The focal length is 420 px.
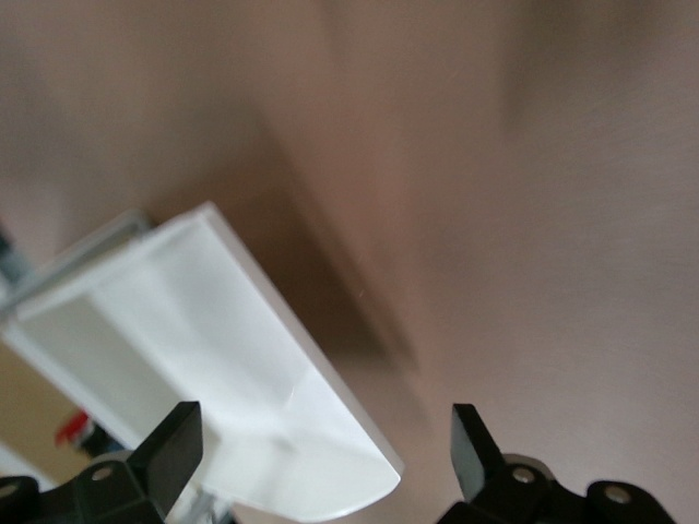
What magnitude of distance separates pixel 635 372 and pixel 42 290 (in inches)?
18.04

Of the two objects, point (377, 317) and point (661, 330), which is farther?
point (377, 317)

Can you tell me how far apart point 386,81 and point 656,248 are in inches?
6.37

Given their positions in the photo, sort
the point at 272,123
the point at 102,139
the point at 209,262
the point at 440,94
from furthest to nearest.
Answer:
1. the point at 102,139
2. the point at 209,262
3. the point at 272,123
4. the point at 440,94

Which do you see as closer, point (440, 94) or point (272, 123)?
point (440, 94)

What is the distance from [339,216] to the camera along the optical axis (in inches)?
11.85

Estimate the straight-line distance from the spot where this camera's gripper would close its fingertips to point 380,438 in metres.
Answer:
0.15

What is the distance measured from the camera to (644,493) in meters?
0.10

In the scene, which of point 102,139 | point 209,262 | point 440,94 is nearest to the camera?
point 440,94

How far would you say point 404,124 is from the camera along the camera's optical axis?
0.23 metres

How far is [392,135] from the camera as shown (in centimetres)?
24.2

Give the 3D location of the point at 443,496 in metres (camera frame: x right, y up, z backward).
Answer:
(0.105, -0.266, -0.486)

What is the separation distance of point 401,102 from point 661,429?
0.880ft

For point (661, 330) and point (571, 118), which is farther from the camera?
point (661, 330)

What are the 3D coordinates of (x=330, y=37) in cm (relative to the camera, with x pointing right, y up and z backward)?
(-1.2, 12.3, -22.5)

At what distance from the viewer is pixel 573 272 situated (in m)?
0.24

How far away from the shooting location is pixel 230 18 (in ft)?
0.81

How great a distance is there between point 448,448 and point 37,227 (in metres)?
0.61

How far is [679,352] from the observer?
23.6cm

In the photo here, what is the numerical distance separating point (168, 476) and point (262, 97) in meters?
0.23

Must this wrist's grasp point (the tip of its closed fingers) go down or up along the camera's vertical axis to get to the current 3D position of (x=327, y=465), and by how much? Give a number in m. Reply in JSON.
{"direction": "down", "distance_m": 0.121}

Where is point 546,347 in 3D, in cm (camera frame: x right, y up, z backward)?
(12.9, -5.4, -28.2)

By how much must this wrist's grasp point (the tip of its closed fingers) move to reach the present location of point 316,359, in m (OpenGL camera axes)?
(-0.013, 0.003, -0.104)

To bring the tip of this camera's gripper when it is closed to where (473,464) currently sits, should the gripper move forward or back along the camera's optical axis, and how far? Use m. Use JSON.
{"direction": "back", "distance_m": 0.044}

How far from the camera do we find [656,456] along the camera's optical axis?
0.29 meters

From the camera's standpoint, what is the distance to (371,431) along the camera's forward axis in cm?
29.3

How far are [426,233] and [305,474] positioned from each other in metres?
0.26
